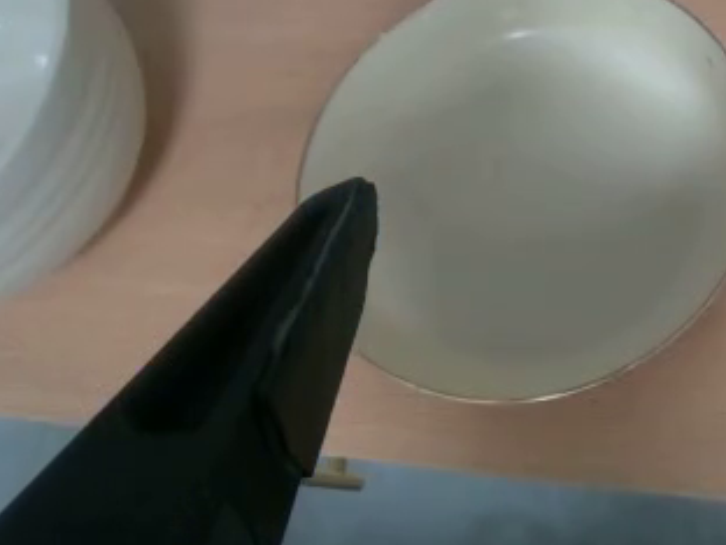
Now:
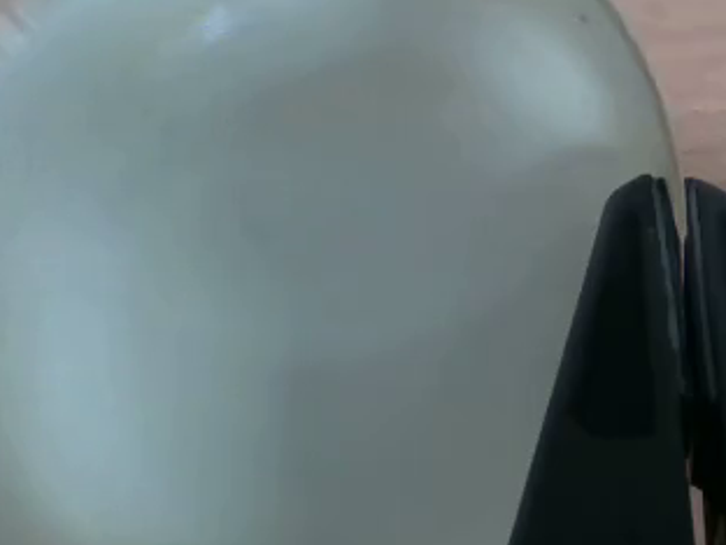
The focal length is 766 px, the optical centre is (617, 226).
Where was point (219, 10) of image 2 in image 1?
[504, 32]
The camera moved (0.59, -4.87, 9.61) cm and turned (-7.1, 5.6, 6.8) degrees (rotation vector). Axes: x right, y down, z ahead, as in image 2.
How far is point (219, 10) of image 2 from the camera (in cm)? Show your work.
In image 1: (504, 32)
Lens distortion: small
Without the rotation = (504, 32) rotated by (7.1, -5.6, -6.8) degrees = (390, -58)
Shift in x = 390 - 219 = 171 px
Pixels from centre = 390 - 617 = -227 px
Depth = (focal length × move right - pixels from centre × move ahead) / shift = (766 × 0.59 - (-227) × 9.61) / 171 = (451.94 - (-2181.47)) / 171 = 2633.41 / 171 = 15.4 cm
